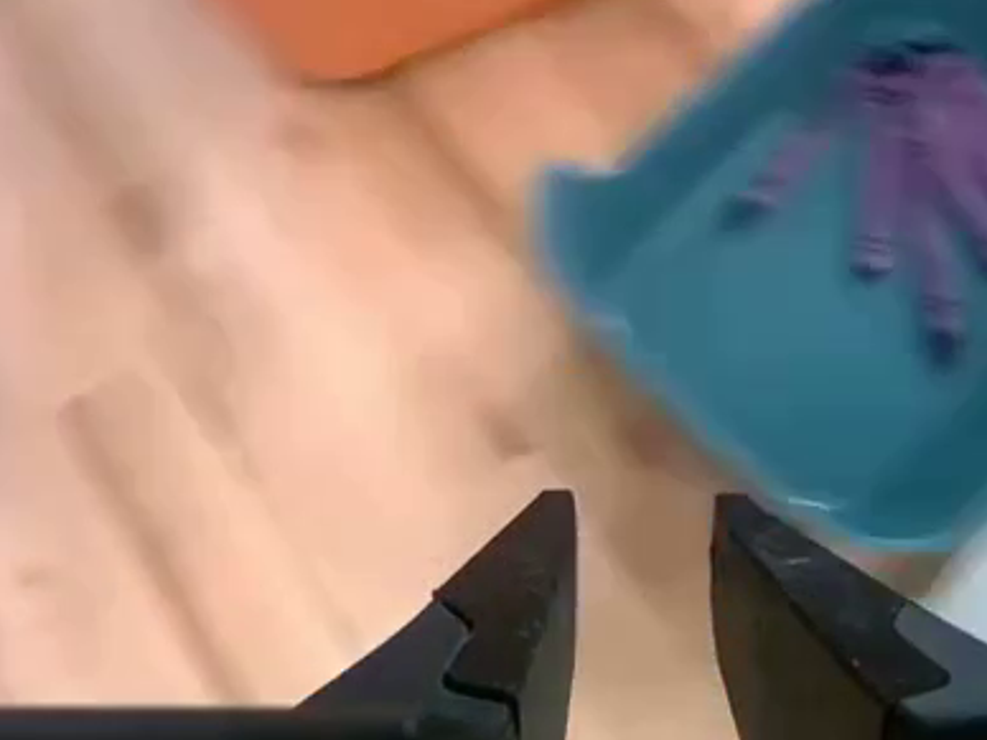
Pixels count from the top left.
**Say how far the tool tip is from the purple crayons located at <942, 164>.
1. 433 millimetres
2. 1365 millimetres
3. 769 millimetres
4. 244 millimetres**
4

**Say how far the tool tip is from the teal bin located at <967, 227>.
1. 123 millimetres
2. 234 millimetres
3. 64 millimetres**
2

